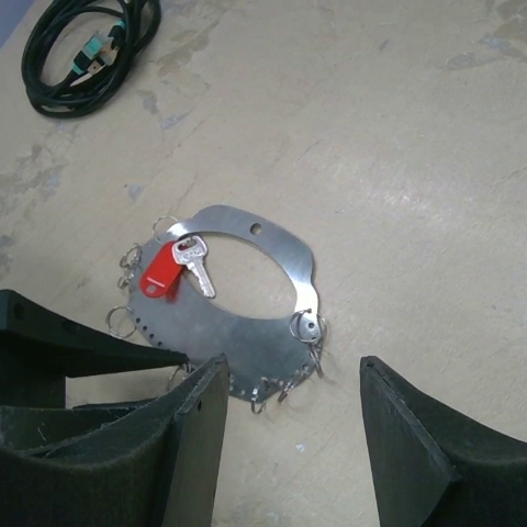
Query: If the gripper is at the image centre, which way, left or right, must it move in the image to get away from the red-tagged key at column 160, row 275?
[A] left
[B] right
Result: B
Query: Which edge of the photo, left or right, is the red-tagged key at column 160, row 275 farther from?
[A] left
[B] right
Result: B
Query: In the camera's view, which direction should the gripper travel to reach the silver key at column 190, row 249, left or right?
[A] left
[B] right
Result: A
